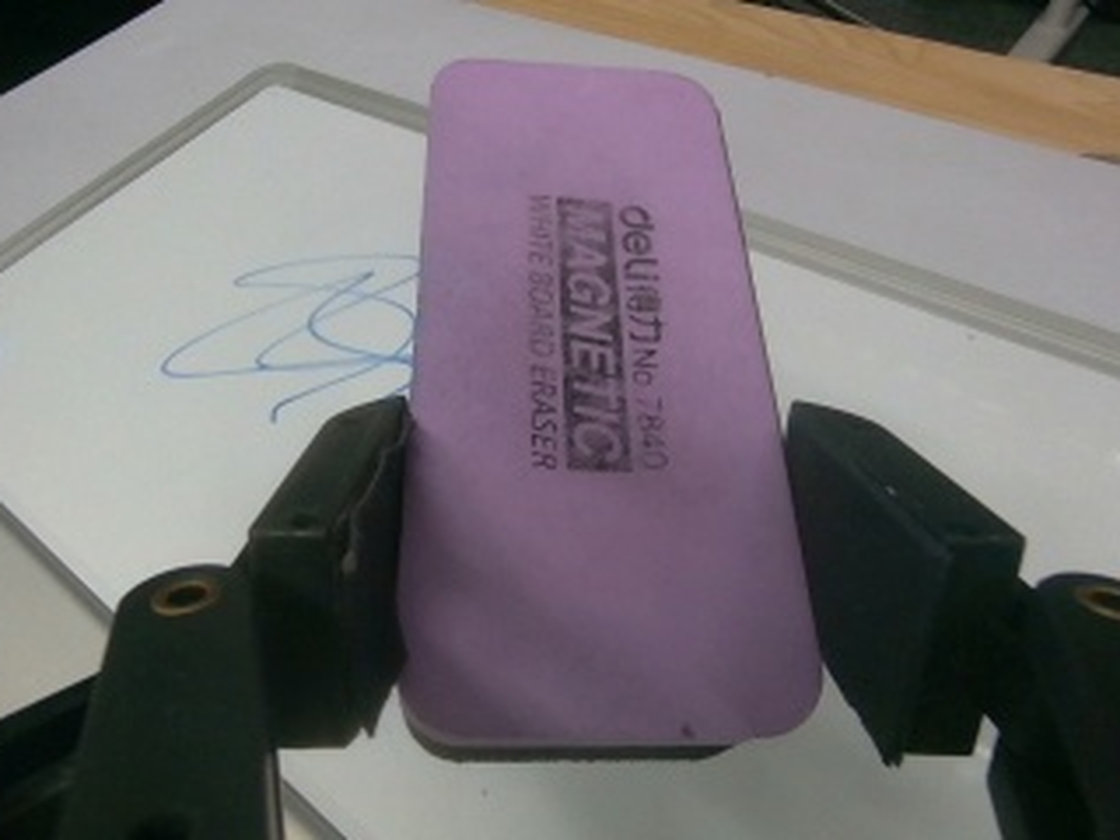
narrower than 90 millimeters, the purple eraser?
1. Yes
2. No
1
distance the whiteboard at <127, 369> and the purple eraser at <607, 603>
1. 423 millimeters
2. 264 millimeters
2
